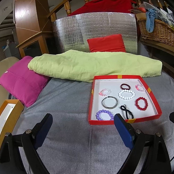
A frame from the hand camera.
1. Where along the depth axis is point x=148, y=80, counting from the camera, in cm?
40.4cm
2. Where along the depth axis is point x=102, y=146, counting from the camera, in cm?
18.0cm
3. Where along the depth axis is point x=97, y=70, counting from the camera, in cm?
43.1cm
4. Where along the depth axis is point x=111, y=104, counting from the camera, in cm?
30.3cm
